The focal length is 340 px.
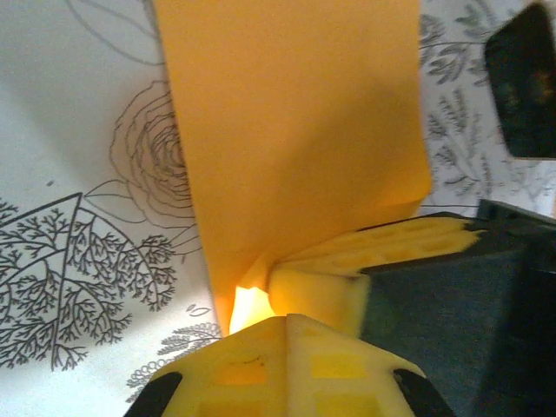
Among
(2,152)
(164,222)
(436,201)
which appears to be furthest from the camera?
(436,201)

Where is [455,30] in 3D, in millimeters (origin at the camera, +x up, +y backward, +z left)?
(74, -139, -73)

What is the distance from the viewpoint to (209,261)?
0.345ft

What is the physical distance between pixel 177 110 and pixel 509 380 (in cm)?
11.0

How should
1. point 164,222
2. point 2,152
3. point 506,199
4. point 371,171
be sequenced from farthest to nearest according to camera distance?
point 506,199 > point 371,171 > point 164,222 > point 2,152

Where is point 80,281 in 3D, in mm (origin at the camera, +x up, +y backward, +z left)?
(-19, -88, 53)

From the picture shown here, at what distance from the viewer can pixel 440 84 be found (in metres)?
0.142

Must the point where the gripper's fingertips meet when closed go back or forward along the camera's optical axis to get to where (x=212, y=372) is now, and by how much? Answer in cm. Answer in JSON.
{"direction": "back", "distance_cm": 2.9}

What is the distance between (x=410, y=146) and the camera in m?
0.139

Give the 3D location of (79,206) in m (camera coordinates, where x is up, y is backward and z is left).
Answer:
(0.001, -0.084, 0.051)

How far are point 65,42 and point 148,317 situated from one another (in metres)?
0.074

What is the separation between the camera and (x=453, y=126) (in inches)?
5.96

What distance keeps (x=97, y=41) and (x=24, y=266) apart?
57 millimetres

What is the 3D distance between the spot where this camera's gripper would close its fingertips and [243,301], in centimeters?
2.4

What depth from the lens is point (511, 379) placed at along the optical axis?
83mm

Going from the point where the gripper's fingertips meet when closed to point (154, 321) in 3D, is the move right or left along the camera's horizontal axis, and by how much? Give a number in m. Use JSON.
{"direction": "left", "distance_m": 0.040}

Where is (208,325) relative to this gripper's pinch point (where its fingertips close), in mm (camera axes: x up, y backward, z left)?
(-4, -16, 26)

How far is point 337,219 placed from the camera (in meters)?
0.127

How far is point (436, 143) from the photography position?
14.9 cm

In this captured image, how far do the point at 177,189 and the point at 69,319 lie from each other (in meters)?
0.044

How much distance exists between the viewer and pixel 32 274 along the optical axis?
3.23 inches

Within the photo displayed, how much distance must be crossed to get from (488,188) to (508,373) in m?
0.121

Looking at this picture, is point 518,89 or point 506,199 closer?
point 518,89

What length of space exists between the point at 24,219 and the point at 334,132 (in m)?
0.093

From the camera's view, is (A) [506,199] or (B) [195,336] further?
(A) [506,199]

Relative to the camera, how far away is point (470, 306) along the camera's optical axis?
0.079 metres

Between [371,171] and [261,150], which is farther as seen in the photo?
[371,171]
